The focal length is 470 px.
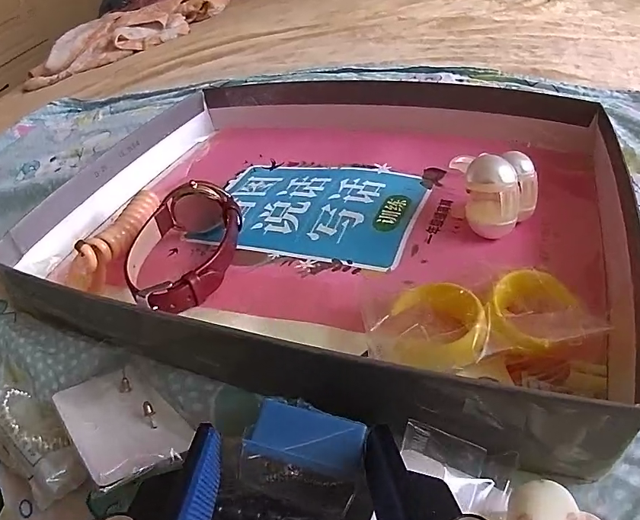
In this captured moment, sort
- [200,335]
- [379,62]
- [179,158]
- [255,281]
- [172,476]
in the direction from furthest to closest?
[379,62]
[179,158]
[255,281]
[200,335]
[172,476]

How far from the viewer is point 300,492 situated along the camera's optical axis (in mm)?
110

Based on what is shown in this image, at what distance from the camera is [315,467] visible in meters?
0.11

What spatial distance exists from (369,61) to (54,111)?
43.4 cm

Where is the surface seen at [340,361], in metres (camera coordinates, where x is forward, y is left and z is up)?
(0.123, -0.005, -0.027)

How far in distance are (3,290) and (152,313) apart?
0.583ft

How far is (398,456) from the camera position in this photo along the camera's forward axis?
9.8 centimetres

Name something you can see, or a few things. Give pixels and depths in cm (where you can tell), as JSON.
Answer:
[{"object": "blue header", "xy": [308, 437], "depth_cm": 10.9}, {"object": "cream clip", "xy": [549, 516], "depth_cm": 9.7}, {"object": "bagged pearl string", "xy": [24, 432]}, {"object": "peach coil band", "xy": [115, 230]}, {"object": "shallow grey box", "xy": [298, 356], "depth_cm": 12.9}, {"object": "earring card", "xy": [119, 432], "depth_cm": 14.2}]

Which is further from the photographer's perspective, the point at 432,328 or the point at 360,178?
the point at 360,178

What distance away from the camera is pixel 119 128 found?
436 millimetres

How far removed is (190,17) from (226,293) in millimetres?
1104

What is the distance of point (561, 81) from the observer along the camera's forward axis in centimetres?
37.7

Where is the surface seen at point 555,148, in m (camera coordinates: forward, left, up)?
(0.266, -0.149, 0.075)

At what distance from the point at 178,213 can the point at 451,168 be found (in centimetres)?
15.7

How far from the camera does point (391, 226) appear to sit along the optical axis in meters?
0.22

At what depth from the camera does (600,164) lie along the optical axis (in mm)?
228

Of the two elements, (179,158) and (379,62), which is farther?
(379,62)

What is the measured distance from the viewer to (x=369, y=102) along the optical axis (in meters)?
0.31
